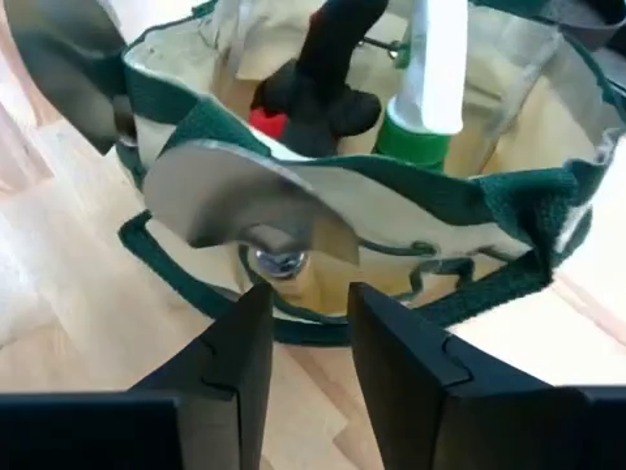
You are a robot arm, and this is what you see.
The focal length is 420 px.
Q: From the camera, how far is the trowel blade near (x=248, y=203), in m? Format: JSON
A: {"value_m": 0.116}
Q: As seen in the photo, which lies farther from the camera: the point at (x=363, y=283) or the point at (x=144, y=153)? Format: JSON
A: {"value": "point at (x=144, y=153)"}
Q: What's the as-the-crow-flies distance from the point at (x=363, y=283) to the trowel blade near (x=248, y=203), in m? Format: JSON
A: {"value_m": 0.038}
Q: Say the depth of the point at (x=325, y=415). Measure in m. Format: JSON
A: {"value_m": 0.221}
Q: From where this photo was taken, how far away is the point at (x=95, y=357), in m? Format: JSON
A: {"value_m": 0.212}
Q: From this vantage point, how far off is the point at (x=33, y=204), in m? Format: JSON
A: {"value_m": 0.253}
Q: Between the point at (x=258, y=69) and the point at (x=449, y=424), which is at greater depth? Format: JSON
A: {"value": "point at (x=258, y=69)"}
